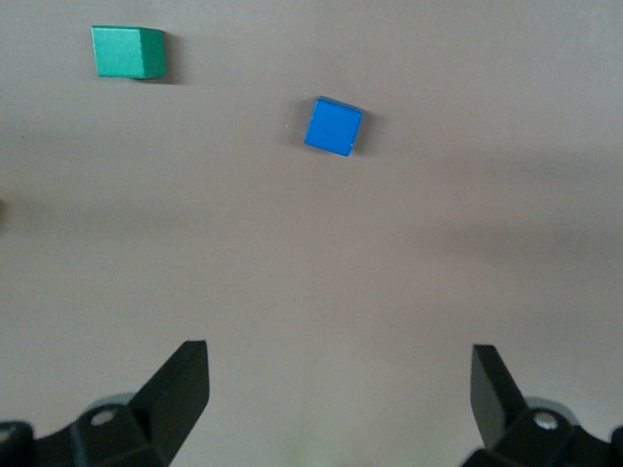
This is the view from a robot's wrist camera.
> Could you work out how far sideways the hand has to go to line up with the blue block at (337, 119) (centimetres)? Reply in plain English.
About 2.5cm to the left.
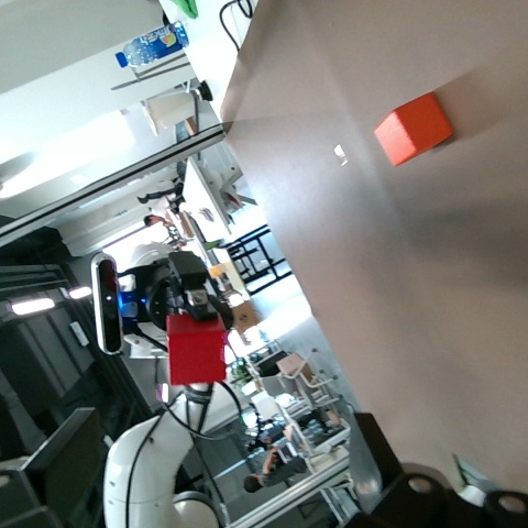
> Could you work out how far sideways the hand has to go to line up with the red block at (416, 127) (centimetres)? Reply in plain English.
About 17.3cm to the right.
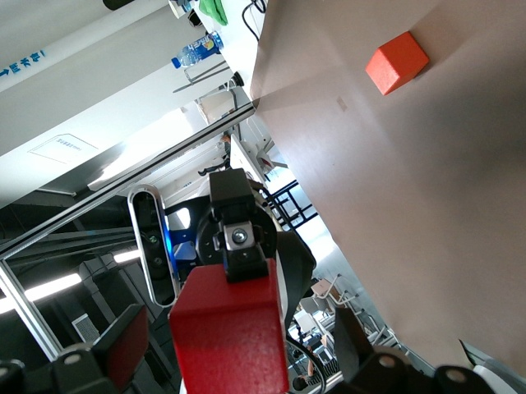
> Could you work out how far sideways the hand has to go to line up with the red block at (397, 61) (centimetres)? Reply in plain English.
About 17.8cm to the right.
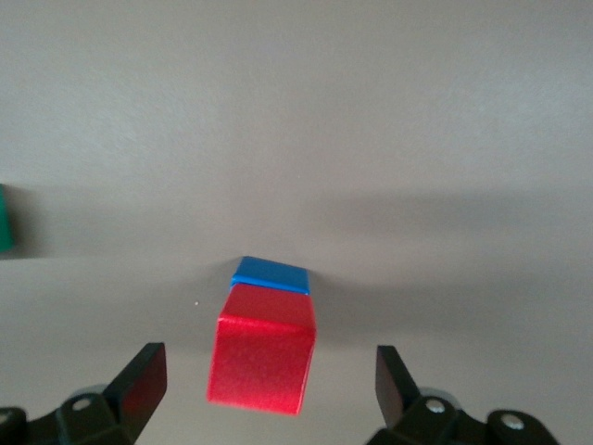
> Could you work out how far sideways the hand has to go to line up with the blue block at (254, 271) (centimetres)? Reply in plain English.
About 1.8cm to the left.
